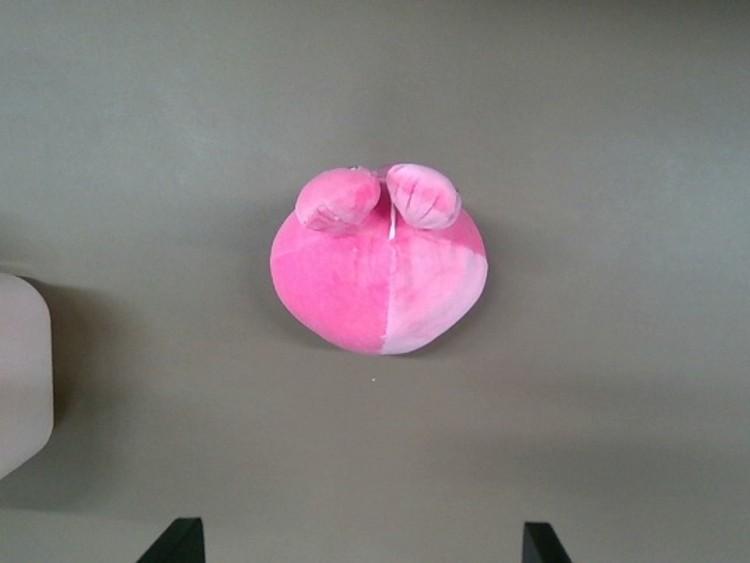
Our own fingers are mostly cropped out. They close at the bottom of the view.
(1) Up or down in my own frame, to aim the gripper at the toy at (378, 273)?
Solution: The gripper should go up.
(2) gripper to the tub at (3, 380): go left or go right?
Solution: Left, judging by the image.
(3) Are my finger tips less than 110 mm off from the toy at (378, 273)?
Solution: No.
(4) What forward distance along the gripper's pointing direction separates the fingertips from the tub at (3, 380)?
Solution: Still 300 mm.
